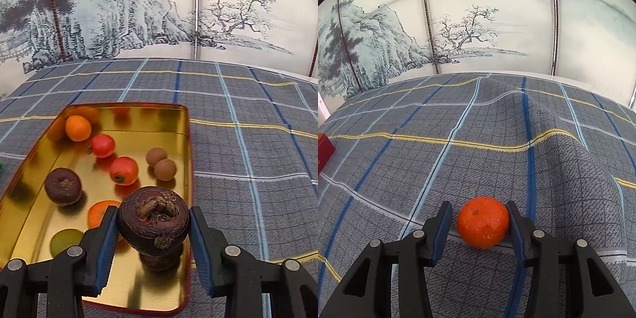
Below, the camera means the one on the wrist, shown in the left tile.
**Question:** what is distance of point x=166, y=85 to the camera
[metres] Number only.
**Answer:** 0.424

**Question:** What's the z-distance of the mangosteen at x=153, y=220 from the camera in metres? Number only.
**Answer:** 0.099

**Question:** What is the range offset of point x=259, y=256 behind point x=149, y=246 in metres? Number only.
**Answer:** 0.068

**Question:** What's the length of the vector from point x=149, y=246 to the mangosteen at x=153, y=220 in metres? Number only.
**Answer:** 0.013

**Question:** hey which is further back, point x=151, y=73 or point x=20, y=80
**Answer:** point x=20, y=80

**Question:** Find the real distance, not the image one, between point x=10, y=46 and point x=32, y=116. [metres] Number only.
**Answer:** 0.549

**Question:** How far from the camera would you say point x=10, y=46 is in metres? Number only.
**Answer:** 0.581

